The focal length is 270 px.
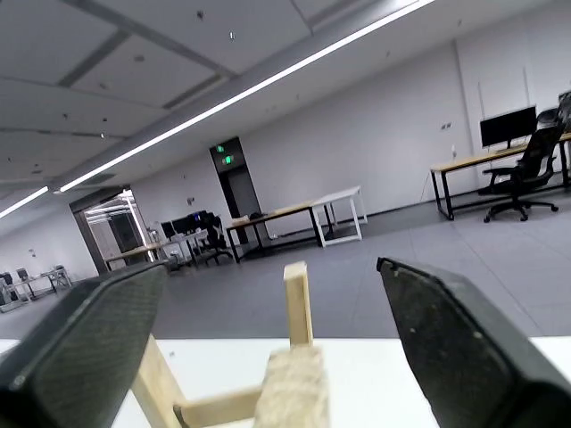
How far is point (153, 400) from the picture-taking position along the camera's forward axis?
0.233 meters

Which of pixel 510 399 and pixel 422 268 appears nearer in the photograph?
pixel 510 399

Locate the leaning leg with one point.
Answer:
[290,392]

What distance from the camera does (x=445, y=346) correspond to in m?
0.064

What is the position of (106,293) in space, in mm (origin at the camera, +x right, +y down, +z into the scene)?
(-44, 14, 68)

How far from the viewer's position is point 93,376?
61mm

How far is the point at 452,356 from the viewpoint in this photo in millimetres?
62

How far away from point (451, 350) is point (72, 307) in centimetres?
8.8

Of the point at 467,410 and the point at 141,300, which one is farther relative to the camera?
the point at 141,300

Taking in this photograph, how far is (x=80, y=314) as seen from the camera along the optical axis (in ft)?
0.198

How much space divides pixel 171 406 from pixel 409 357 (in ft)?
0.789

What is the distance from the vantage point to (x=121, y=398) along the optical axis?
72 millimetres

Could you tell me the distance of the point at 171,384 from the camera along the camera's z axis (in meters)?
0.254

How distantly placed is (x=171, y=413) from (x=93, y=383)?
0.225 m

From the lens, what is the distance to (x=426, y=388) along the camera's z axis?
0.073 m

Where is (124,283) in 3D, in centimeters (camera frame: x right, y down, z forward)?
(-4.2, 1.2, 7.3)
